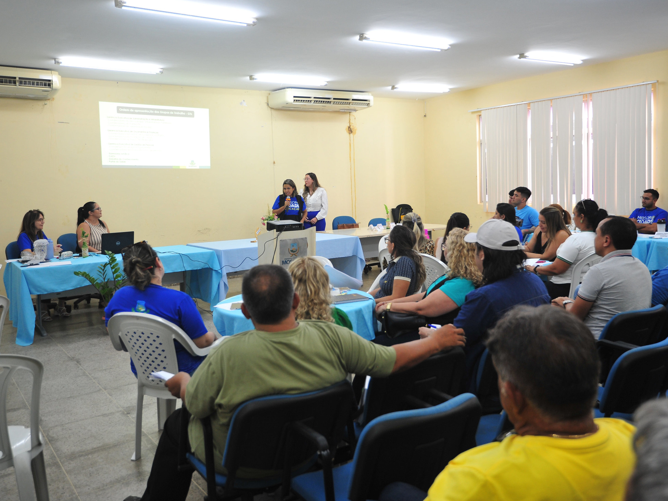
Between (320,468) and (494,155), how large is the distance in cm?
797

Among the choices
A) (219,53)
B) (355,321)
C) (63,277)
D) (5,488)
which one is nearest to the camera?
(5,488)

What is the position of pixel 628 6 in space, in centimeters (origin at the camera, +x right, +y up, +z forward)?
(280, 231, 489)

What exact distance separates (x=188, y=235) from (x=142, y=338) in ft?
18.9

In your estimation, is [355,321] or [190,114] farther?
[190,114]

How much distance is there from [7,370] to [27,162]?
5928mm

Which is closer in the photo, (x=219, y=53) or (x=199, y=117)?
(x=219, y=53)

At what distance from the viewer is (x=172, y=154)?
779cm

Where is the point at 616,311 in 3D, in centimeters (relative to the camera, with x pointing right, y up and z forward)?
(147, -32, 269)

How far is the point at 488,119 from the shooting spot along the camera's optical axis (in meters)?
9.02

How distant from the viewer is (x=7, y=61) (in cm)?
612

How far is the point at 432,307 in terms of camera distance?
8.72ft

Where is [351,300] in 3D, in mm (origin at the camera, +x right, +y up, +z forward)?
(107, -314, 3240)

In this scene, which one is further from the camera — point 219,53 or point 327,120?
point 327,120

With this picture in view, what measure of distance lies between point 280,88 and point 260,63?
1678mm

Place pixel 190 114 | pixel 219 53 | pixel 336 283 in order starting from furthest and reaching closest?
pixel 190 114, pixel 219 53, pixel 336 283

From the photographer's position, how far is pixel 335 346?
1683 mm

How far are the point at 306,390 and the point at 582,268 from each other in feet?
10.6

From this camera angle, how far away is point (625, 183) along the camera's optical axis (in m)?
7.35

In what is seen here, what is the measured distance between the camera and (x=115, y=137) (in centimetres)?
735

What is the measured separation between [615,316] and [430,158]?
8.17 meters

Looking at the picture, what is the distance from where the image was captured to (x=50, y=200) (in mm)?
6972

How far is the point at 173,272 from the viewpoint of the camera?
230 inches
